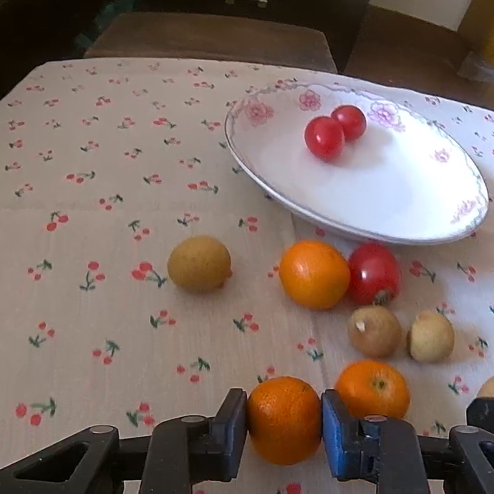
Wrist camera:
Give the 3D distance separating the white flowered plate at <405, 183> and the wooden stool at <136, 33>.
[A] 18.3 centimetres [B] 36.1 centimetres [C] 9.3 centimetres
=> B
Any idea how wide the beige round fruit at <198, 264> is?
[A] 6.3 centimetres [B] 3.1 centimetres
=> B
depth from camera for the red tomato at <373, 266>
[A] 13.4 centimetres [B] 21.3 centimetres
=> B
